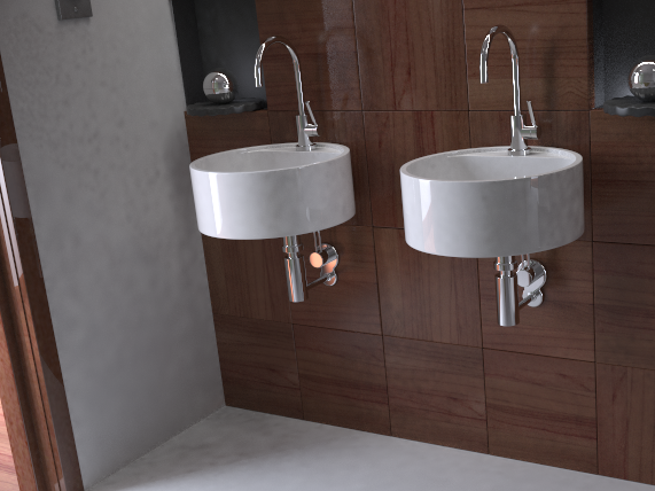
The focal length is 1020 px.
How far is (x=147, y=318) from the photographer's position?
3.00m

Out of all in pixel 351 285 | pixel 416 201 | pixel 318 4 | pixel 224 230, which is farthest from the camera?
pixel 351 285

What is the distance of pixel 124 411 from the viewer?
2945mm

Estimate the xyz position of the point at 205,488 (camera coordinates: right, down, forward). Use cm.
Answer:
(-33, 66, 278)

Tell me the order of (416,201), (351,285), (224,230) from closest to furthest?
(416,201)
(224,230)
(351,285)

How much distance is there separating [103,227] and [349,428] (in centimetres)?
92

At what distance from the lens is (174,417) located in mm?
3120

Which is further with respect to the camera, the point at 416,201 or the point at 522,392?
the point at 522,392

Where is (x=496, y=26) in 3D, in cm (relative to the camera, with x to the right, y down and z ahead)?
(38, -49, 227)

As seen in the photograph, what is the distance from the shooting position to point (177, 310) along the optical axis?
10.2 ft

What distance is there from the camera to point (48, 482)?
2.81 m

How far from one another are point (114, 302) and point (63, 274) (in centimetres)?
20

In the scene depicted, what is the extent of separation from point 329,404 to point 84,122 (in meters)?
1.07

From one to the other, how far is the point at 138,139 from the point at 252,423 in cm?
93

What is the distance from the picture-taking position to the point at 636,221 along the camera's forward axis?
2.36 m

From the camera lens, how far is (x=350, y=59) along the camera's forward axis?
270cm

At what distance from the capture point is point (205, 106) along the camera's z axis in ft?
9.68

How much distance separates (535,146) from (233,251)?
1.06 meters

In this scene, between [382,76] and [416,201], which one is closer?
[416,201]

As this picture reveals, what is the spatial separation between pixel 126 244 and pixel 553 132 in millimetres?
1241

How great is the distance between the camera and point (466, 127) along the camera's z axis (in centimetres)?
256

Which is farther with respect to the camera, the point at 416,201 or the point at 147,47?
the point at 147,47

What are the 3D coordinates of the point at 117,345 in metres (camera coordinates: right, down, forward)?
(-0.59, 0.28, 2.91)
